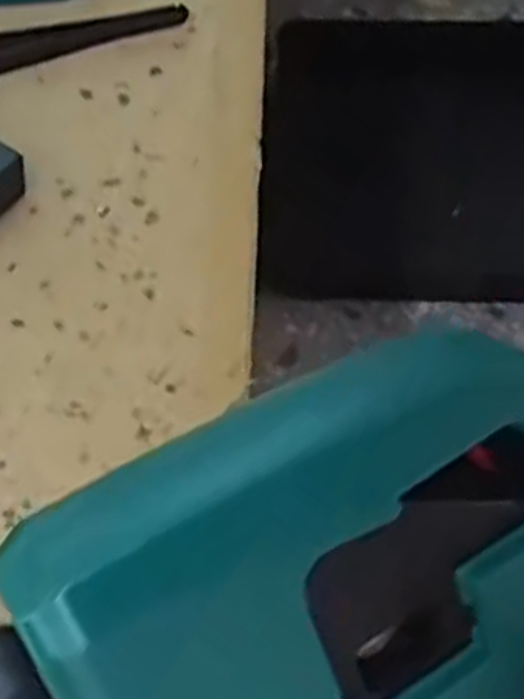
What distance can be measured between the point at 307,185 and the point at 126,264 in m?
0.962

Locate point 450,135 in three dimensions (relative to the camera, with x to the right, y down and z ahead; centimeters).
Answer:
(22.3, -25.4, 120.6)

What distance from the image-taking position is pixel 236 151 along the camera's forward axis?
33.6 cm

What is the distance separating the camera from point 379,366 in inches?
5.69

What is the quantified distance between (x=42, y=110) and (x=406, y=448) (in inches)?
9.77

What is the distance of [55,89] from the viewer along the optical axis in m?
0.345

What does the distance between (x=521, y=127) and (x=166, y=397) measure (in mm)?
978

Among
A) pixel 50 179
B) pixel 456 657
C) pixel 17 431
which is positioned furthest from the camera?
pixel 50 179

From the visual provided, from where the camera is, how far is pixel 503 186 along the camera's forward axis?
1.205 meters

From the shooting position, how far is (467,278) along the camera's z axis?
1258 mm

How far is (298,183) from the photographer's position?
49.48 inches

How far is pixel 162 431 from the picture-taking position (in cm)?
29.3

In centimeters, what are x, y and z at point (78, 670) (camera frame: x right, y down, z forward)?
(-2.1, 3.7, 11.3)

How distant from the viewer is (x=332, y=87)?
1215 mm

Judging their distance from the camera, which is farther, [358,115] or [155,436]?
[358,115]

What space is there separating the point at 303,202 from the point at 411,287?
17.5cm

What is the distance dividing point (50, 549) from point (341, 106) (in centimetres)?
115.4

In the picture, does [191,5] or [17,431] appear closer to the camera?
[17,431]

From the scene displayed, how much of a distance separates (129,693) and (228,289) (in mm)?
206

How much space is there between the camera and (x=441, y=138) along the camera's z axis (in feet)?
3.968

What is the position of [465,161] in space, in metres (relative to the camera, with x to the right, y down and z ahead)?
(0.242, -0.223, 1.207)

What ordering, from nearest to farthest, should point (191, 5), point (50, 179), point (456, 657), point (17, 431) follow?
point (456, 657)
point (17, 431)
point (50, 179)
point (191, 5)

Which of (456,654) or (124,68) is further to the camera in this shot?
(124,68)
